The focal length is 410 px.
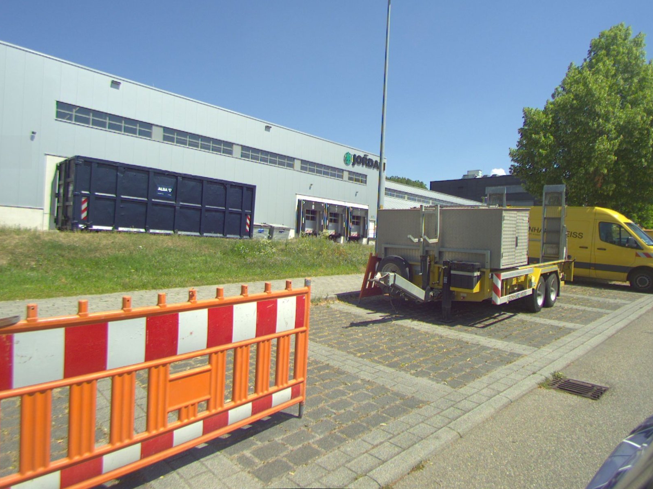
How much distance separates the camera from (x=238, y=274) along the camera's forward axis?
10.5 meters

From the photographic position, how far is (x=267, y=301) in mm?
7545

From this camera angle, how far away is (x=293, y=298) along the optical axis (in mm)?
7967

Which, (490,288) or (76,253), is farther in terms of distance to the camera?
(76,253)

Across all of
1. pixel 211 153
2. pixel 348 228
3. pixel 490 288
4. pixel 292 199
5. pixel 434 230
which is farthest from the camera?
pixel 348 228

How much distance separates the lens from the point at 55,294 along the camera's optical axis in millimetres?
7184

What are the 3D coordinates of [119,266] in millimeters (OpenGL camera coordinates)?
(-5231, -540, -10057)

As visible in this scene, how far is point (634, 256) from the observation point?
12.9 meters

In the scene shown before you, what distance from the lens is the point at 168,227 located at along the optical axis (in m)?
14.9

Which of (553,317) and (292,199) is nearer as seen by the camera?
(553,317)

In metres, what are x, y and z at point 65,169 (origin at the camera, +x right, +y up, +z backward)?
(-8.85, 2.46, -13.41)

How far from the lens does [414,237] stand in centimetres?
741

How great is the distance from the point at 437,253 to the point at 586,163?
1135 cm

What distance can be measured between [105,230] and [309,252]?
6.80m

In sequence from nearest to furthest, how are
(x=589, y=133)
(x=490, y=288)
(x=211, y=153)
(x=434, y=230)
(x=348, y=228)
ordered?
(x=490, y=288) < (x=434, y=230) < (x=589, y=133) < (x=211, y=153) < (x=348, y=228)

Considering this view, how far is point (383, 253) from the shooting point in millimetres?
8429

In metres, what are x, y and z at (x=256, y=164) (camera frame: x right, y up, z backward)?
(-6.69, 7.40, -38.36)

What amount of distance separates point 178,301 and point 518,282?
6515 mm

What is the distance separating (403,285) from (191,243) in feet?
28.7

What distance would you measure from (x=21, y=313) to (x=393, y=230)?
6.45 meters

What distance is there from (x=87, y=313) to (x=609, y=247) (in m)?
14.6

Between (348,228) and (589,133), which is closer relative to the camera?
(589,133)

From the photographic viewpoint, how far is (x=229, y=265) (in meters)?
11.5
